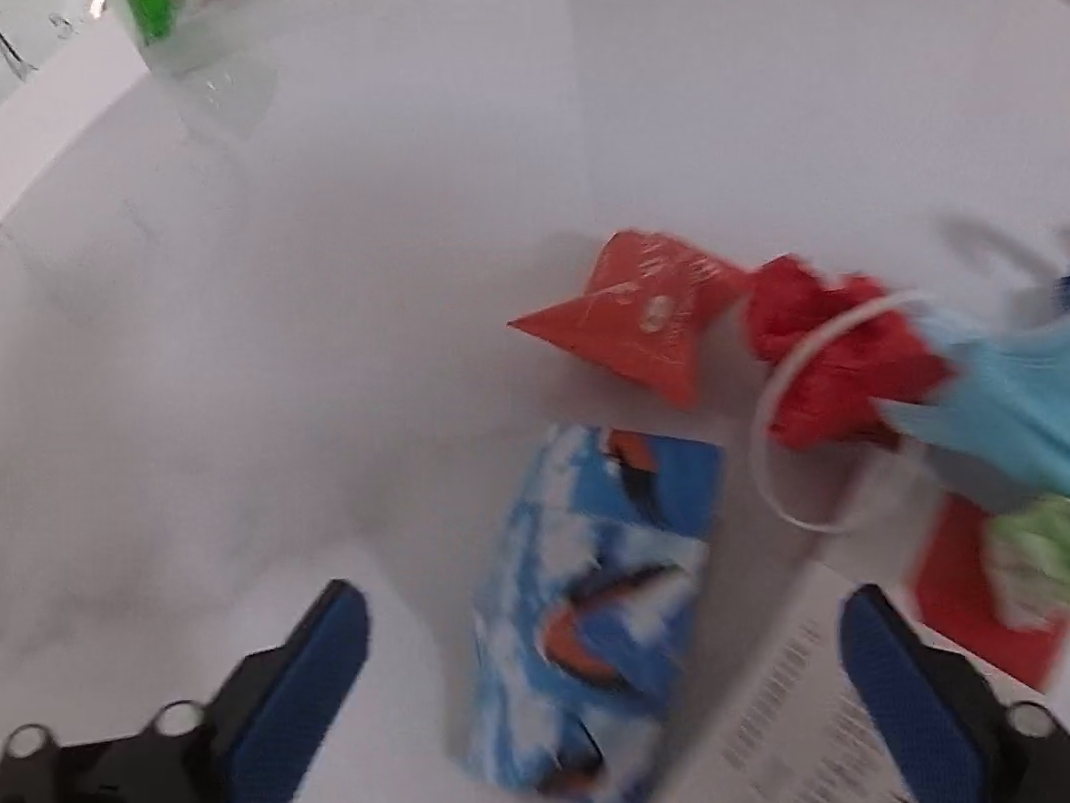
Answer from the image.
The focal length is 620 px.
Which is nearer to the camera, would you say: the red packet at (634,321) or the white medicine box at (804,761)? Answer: the white medicine box
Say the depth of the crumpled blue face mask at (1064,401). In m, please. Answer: about 0.130 m
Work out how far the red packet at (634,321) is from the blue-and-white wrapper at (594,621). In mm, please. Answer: about 83 mm
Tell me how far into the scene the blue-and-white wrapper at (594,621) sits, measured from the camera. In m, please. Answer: about 0.133 m
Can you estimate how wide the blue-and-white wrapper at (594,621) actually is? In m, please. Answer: about 0.052 m
